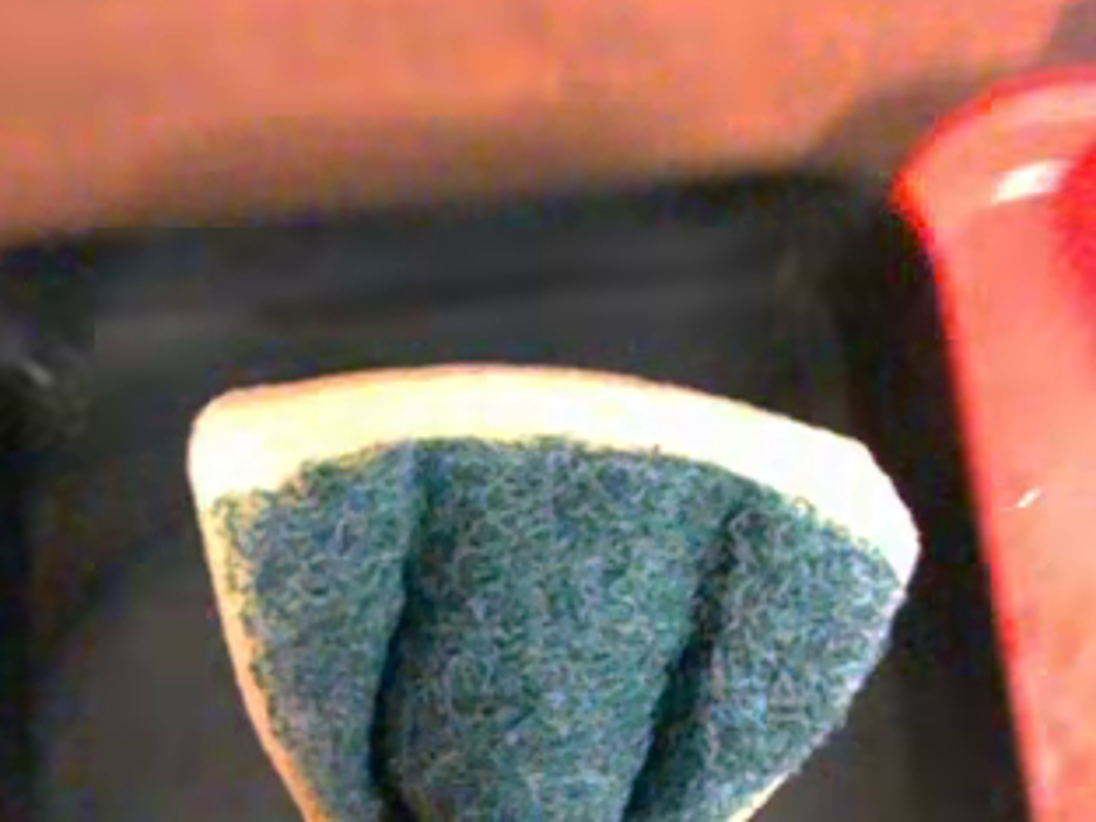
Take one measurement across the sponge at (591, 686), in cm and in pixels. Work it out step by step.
Actual span ≈ 4.4 cm
Edges: (235, 656), (845, 709)
Span in the image = sqrt((845 - 235)^2 + (709 - 656)^2) = 612 px
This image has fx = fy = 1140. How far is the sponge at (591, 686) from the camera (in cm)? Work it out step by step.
Depth = focal length * actual span / span in the image = 1140 * 4.4 / 612 = 8.2 cm
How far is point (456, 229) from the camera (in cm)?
22.2
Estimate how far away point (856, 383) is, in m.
0.237
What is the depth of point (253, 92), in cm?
25.8
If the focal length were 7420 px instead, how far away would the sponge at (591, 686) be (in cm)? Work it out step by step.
Depth = focal length * actual span / span in the image = 7420 * 4.4 / 612 = 53.3 cm
